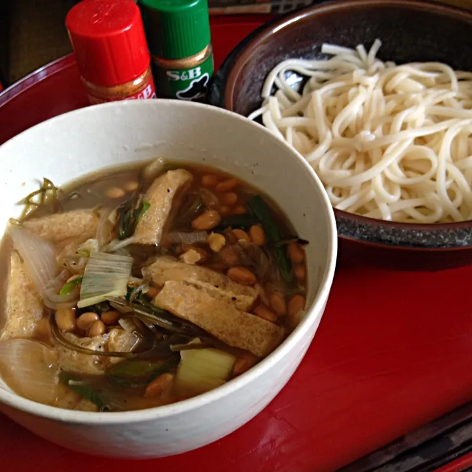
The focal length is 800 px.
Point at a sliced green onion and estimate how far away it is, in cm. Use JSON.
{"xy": [272, 235], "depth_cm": 32.2}
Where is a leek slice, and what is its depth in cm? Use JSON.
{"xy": [202, 370], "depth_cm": 28.1}
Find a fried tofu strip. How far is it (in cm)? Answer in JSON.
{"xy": [220, 318], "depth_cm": 29.6}
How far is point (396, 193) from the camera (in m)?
0.373
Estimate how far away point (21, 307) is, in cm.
29.6
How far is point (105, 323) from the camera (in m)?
0.293
